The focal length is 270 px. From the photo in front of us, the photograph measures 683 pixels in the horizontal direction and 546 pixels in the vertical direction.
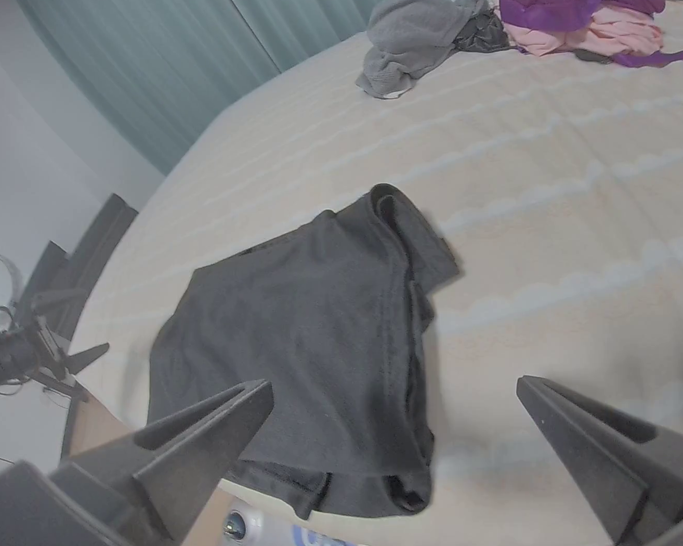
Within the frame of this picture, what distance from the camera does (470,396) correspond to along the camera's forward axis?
126 mm

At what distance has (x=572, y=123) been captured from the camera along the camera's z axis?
0.538 feet

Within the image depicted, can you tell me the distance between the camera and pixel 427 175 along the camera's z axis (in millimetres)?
227

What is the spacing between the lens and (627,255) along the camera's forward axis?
103 millimetres

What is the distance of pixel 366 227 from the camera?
20.7 cm

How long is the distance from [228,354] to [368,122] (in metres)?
0.33

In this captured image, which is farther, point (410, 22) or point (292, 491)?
point (410, 22)

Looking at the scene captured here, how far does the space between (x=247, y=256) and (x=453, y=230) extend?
20.8 centimetres

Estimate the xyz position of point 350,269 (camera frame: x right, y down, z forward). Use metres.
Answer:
(0.006, -0.003, 0.202)

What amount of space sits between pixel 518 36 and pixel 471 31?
103 millimetres

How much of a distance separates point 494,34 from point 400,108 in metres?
0.23

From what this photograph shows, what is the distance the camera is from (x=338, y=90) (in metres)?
0.49

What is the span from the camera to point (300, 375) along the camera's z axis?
7.15 inches

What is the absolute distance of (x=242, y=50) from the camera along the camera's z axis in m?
1.30

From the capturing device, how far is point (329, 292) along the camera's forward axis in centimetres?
19.9

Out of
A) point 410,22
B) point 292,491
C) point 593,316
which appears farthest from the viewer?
point 410,22

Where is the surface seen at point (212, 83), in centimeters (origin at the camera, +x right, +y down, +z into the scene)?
(-92.0, -123.9, 150.5)

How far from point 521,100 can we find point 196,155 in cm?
110.0

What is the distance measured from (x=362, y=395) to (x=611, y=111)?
322 mm

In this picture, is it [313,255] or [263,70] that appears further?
[263,70]

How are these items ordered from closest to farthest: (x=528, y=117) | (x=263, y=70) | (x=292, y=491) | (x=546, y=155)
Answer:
(x=292, y=491), (x=546, y=155), (x=528, y=117), (x=263, y=70)

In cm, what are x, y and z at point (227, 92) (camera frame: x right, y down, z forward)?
(-81.7, -119.1, 156.0)
